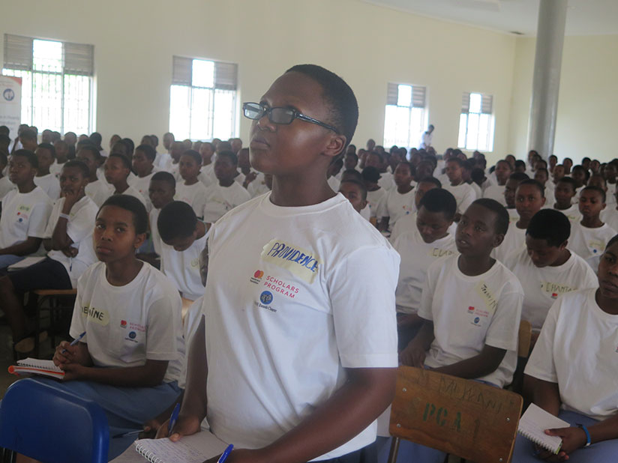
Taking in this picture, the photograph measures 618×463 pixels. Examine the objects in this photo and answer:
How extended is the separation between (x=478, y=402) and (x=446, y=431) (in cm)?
13

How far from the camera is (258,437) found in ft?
3.90

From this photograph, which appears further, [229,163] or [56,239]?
[229,163]

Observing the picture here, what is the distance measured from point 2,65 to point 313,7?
23.1ft

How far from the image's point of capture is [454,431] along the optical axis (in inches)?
69.4

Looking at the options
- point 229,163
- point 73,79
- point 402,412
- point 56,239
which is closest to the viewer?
point 402,412

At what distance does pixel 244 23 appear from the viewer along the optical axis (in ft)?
44.7

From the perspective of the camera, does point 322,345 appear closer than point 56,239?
Yes

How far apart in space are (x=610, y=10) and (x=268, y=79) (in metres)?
8.14

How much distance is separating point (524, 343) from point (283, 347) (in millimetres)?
1841

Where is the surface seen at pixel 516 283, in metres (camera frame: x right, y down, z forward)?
(0.90, 0.23, 2.69)

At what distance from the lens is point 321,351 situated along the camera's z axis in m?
1.15

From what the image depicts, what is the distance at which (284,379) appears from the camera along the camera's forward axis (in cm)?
114

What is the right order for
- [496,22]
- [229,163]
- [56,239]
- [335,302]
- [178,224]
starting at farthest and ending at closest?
[496,22] → [229,163] → [56,239] → [178,224] → [335,302]

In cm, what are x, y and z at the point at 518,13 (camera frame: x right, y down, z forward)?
(532, -553, 1578)

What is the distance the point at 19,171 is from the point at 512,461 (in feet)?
13.2

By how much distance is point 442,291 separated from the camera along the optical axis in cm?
282

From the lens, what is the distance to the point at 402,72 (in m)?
16.9

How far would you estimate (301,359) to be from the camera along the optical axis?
115 cm

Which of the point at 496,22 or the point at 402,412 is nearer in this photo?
the point at 402,412

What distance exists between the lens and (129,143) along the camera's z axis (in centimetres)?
838

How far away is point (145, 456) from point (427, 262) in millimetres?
2672

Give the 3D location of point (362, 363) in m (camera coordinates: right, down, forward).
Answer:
(0.09, 0.23, 1.10)
